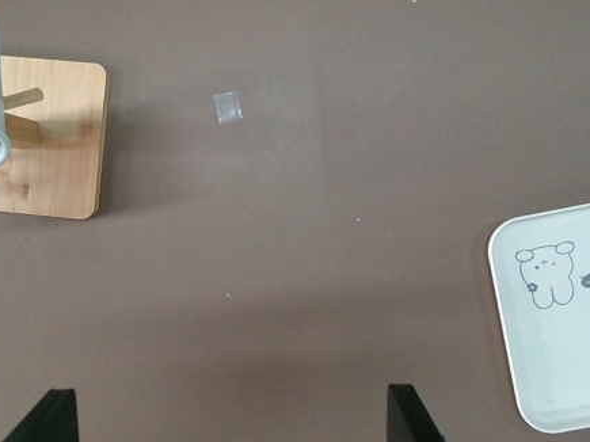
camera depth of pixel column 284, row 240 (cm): 53.7
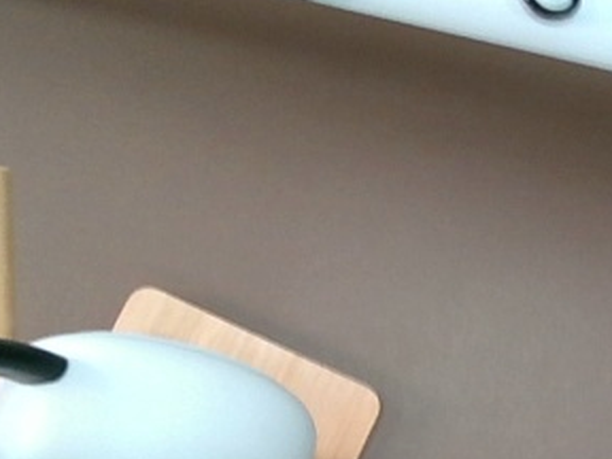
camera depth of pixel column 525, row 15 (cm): 52.8
